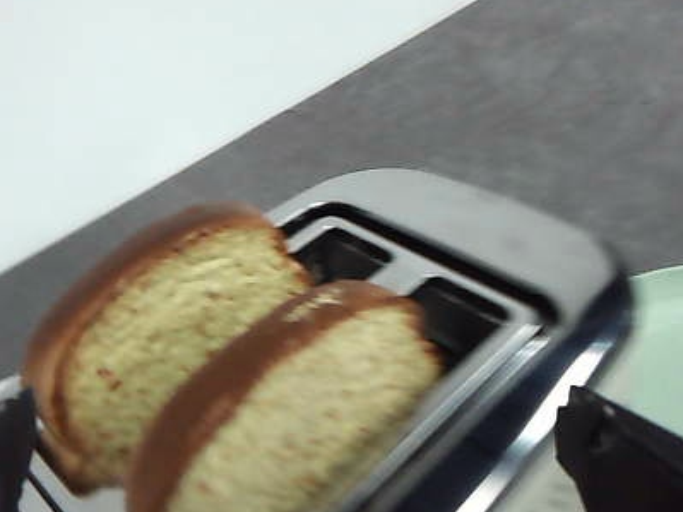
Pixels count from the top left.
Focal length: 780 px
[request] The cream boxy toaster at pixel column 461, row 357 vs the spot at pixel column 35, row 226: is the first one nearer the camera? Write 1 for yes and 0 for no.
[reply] 1
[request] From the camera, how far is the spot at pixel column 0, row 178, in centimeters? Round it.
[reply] I'd estimate 63 cm.
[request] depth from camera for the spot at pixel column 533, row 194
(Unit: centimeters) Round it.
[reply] It's roughly 63 cm from the lens.
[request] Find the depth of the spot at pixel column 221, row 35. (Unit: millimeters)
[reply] I'd estimate 722 mm.
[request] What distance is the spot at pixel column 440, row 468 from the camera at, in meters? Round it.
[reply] I'd say 0.23 m.
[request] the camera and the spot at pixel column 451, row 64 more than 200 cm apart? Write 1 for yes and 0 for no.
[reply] 0
